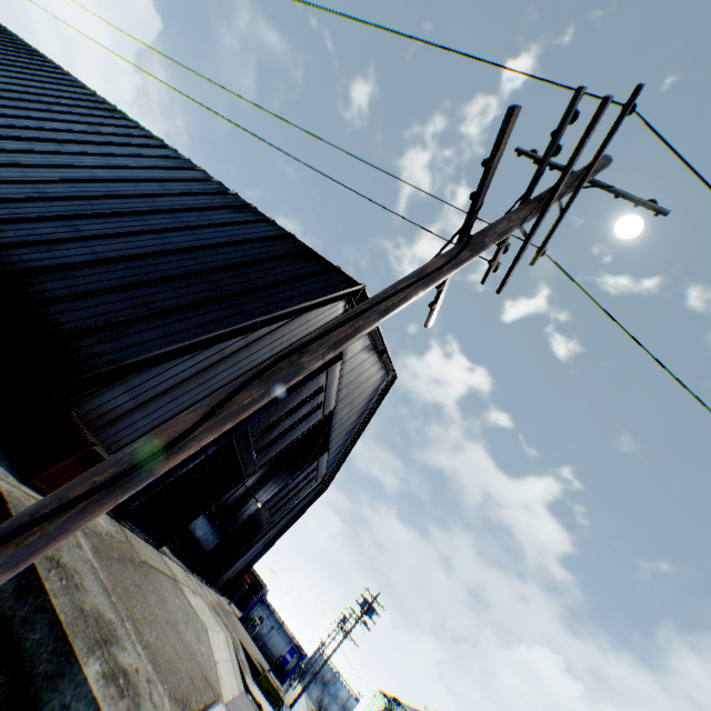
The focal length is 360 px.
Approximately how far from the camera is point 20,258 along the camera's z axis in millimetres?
9750

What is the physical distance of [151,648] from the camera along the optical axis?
7.04 metres

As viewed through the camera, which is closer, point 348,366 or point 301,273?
point 301,273

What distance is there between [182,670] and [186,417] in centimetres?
939

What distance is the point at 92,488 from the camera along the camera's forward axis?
160 cm

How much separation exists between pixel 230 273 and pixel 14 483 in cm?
788

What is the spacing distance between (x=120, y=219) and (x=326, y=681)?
8745 cm

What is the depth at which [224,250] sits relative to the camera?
13.1 m

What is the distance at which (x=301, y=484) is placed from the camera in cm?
2548

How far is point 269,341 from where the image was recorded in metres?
12.3

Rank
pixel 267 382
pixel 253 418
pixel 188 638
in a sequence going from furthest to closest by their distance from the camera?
1. pixel 253 418
2. pixel 188 638
3. pixel 267 382

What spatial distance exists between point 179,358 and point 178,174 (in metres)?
12.1

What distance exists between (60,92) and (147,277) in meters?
20.3

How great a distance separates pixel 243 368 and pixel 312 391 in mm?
5386

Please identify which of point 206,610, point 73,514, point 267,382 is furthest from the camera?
point 206,610

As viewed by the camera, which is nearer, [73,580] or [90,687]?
[90,687]

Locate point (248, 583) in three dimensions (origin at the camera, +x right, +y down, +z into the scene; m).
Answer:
(-12.08, 25.73, 40.06)

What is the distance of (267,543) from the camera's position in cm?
2905

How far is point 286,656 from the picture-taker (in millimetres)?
33531

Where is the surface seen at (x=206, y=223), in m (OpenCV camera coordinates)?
(-5.85, -5.16, 13.93)

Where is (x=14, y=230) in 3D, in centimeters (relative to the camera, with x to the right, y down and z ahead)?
(-1012, -371, 1056)

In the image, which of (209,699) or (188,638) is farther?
(188,638)

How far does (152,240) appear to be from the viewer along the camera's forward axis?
40.1ft
